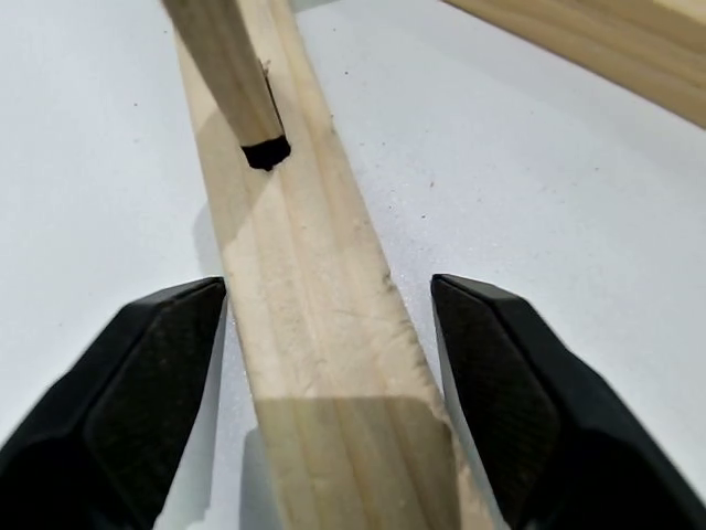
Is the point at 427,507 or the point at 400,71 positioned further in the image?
the point at 400,71

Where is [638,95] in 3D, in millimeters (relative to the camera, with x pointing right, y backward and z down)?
(112, -130, -73)

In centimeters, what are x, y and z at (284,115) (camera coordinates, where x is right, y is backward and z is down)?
(-1.9, -9.4, -4.6)

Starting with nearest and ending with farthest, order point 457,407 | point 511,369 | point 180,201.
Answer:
point 511,369, point 457,407, point 180,201

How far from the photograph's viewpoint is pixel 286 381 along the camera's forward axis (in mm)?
74

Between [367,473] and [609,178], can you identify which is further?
[609,178]

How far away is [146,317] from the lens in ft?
0.219

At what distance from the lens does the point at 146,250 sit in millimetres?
113

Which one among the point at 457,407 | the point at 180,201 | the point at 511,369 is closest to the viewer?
the point at 511,369

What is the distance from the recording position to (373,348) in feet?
0.246

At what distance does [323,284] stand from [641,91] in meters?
0.149

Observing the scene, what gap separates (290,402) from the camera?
0.238ft

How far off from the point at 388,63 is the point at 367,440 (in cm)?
14.0

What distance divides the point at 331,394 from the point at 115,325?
4.5 cm

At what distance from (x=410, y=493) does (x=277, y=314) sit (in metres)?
0.047

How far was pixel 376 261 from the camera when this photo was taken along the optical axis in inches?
3.22

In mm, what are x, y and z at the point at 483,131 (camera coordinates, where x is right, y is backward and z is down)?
(49, -125, -56)

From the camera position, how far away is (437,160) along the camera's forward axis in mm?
121

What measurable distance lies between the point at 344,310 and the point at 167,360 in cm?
3.9

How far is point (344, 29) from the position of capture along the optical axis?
143 millimetres

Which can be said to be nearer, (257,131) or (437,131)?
(257,131)

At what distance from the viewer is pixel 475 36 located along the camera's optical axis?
0.461 feet

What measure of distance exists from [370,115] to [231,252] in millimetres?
81
